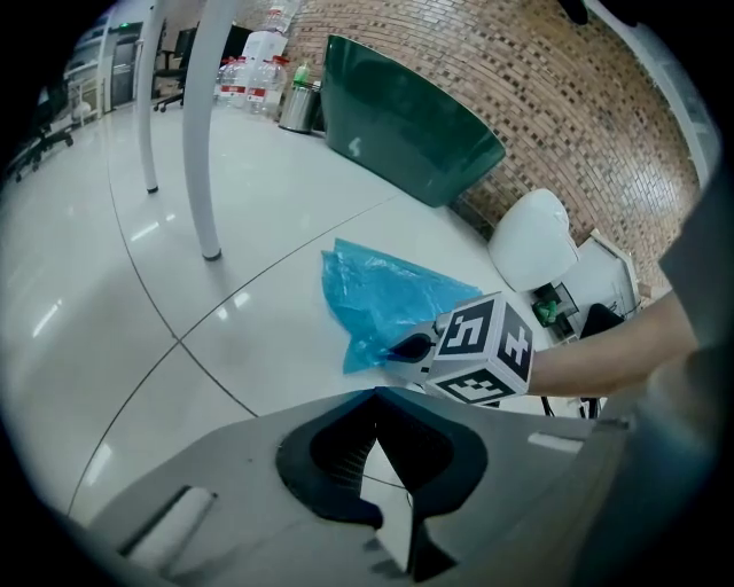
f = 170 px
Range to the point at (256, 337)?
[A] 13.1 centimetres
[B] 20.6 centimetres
B
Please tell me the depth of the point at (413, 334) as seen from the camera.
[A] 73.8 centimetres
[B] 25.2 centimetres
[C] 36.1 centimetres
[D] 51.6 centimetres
B
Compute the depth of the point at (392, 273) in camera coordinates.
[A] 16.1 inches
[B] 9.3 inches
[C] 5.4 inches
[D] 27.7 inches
A
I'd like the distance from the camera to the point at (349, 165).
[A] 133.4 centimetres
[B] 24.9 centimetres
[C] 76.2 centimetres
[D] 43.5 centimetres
C
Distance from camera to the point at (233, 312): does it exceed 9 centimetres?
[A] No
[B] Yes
B
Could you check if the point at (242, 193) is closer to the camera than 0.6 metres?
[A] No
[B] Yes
B
